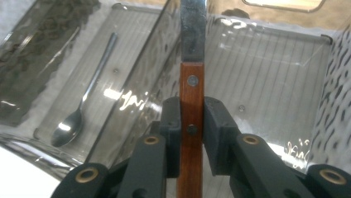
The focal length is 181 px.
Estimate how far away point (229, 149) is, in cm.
7.0
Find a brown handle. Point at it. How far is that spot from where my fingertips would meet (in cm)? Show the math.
Where the fingertips would meet: pixel (189, 109), depth ≈ 11.2 cm
Brown handle: pixel (191, 102), depth ≈ 8.6 cm
Ahead = object depth - fingertip depth = 8.6 - 11.2 = -2.6 cm
Right of the fingertips ≈ -0.1 cm
Down from the fingertips ≈ -0.5 cm
Distance = √(ahead² + right² + down²) = √((-2.6)² + (-0.1)² + (-0.5)²) = 2.6 cm
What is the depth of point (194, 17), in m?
0.08
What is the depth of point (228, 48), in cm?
24.3
